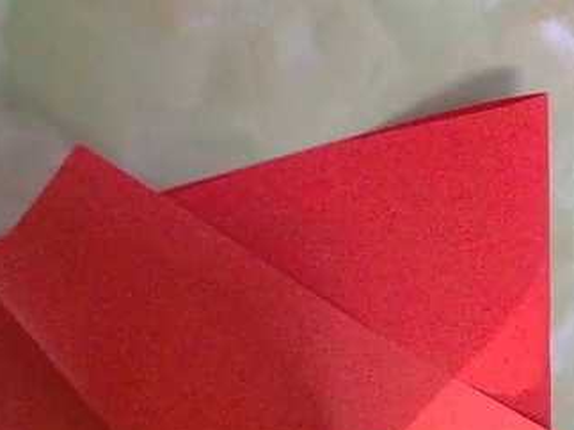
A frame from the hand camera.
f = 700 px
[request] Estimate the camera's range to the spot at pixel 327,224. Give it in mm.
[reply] 87 mm
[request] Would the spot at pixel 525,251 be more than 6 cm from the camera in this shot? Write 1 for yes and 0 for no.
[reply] 1
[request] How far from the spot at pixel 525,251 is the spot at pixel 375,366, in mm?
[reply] 34 mm
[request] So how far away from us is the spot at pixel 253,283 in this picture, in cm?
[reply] 8.1 cm
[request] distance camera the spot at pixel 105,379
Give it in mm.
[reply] 72 mm
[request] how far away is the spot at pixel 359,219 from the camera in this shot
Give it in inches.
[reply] 3.5 in
